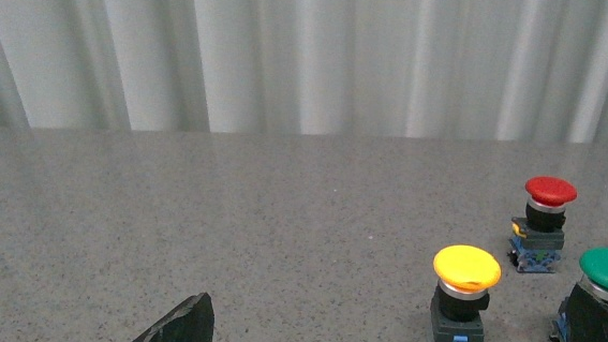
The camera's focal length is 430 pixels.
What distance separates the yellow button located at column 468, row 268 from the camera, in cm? approx. 24.6 centimetres
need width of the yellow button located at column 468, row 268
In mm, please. approx. 37 millimetres
